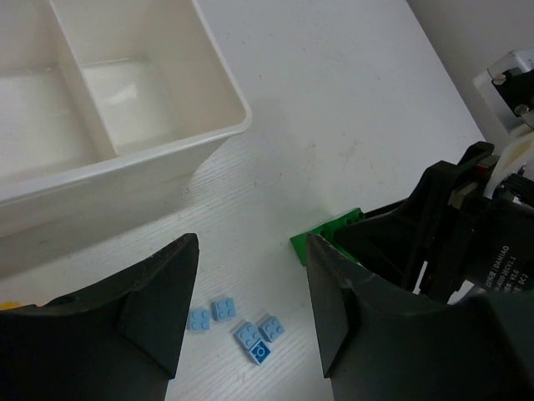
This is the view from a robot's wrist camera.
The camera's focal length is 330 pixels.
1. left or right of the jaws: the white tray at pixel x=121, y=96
Left
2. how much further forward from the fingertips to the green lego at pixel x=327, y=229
8.4 centimetres
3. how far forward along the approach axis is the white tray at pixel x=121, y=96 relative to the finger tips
17.1 centimetres
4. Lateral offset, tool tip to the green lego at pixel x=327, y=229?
5.8 centimetres right
